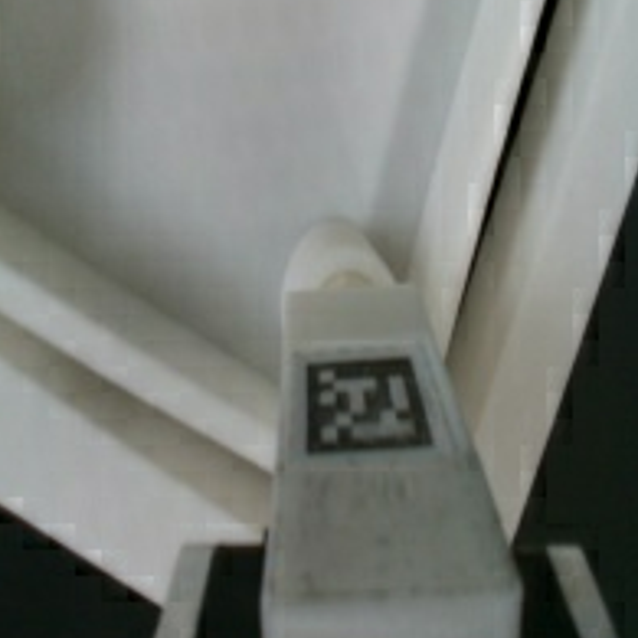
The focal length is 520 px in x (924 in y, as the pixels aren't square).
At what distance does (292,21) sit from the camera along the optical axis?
148 millimetres

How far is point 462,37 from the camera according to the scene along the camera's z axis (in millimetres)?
154

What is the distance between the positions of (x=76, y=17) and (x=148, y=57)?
1.9 centimetres

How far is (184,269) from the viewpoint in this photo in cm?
15.4

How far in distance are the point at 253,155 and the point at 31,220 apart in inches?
2.45

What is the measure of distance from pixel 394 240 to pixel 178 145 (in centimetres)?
6.5

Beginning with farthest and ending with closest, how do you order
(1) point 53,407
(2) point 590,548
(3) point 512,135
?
1. (2) point 590,548
2. (3) point 512,135
3. (1) point 53,407

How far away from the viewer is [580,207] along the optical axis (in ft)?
0.459

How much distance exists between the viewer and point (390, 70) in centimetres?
15.3

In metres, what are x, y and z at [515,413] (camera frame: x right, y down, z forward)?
(0.056, 0.015, 0.146)

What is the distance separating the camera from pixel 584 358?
6.93 inches

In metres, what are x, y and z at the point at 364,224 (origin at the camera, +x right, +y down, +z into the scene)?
(0.014, -0.016, 0.158)

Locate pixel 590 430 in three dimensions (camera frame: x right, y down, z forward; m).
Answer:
(0.096, 0.022, 0.180)

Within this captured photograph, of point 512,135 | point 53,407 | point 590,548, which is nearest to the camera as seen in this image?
point 53,407

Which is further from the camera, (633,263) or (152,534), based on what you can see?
(633,263)

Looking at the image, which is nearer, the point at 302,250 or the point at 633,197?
the point at 302,250

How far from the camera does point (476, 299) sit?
0.150m

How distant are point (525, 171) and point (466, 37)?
30 mm

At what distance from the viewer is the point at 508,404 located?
0.477 feet

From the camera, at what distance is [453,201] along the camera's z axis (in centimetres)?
12.8

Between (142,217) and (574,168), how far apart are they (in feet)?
0.397

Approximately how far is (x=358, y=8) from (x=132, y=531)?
103 millimetres

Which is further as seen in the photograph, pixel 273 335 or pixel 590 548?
pixel 590 548
